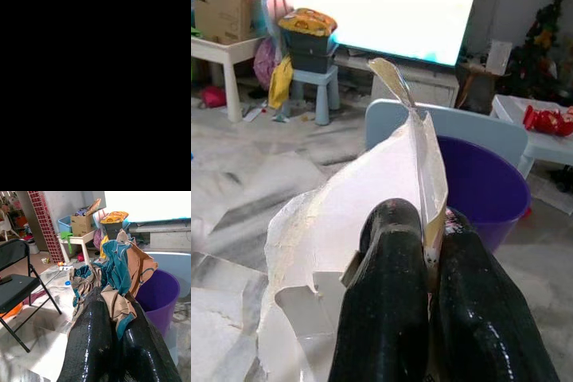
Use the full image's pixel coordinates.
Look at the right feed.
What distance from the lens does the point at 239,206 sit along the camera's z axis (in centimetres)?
125.2

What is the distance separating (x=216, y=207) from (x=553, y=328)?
48.66 inches

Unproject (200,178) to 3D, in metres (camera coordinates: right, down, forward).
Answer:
(-0.736, -0.050, 1.345)

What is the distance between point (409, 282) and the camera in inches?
2.38

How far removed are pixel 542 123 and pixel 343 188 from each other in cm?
113.0

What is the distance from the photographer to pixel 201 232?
1124 mm

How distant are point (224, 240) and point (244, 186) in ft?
0.980

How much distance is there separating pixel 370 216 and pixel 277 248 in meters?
0.085

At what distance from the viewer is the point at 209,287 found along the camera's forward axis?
0.972 metres

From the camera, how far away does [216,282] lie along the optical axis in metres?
0.990

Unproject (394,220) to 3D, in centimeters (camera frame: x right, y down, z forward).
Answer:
(0.3, 0.7, 7.5)

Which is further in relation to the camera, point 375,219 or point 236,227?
point 236,227

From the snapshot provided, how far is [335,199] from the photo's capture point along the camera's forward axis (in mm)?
146

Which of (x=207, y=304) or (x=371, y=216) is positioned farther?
(x=207, y=304)

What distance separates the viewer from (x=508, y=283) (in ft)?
0.203

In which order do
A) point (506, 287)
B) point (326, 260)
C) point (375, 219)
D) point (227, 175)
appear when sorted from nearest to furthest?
1. point (506, 287)
2. point (375, 219)
3. point (326, 260)
4. point (227, 175)

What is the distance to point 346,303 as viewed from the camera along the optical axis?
0.064 metres
